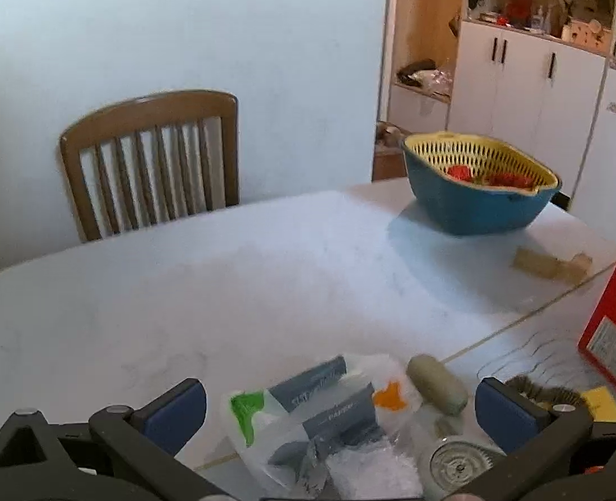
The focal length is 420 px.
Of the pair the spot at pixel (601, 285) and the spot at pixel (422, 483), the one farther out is the spot at pixel (601, 285).
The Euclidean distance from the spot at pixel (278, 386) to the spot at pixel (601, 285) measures 15 inches.
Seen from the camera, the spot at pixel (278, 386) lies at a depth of 8 inches.
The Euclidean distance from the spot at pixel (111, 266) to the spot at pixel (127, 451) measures 14 inches.
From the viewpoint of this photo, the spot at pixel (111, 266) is 16 inches away.
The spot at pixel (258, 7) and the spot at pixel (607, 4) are 77 inches apart.
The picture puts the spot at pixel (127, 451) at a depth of 3 inches.
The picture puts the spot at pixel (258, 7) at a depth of 36 inches.
